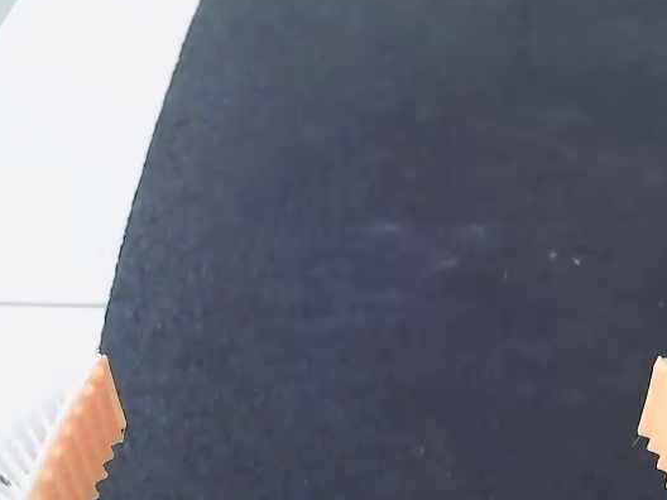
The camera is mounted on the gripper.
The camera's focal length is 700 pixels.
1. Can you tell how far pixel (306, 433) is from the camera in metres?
0.378 meters
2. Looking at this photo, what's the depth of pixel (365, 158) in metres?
0.491 meters
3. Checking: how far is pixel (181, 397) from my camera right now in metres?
0.395 meters
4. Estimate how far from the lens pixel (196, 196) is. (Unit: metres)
0.482 meters
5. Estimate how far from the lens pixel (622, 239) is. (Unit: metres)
0.438 meters
